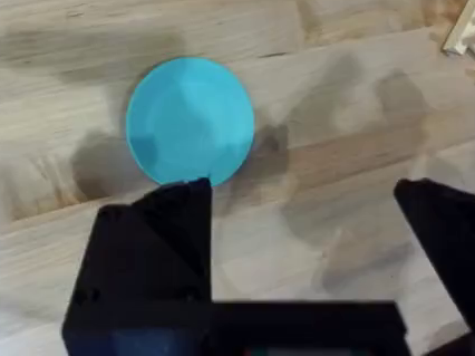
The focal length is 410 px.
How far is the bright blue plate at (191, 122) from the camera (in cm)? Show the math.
Real size ≈ 11.5 cm
Edge pixels: (125, 121), (254, 121)
Size in pixels = 254 - 125 = 129 px
Depth = focal length × real size / size in pixels = 410 × 11.5 / 129 = 36.6 cm
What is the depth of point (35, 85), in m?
0.312
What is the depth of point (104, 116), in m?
0.332
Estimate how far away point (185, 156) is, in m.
0.355
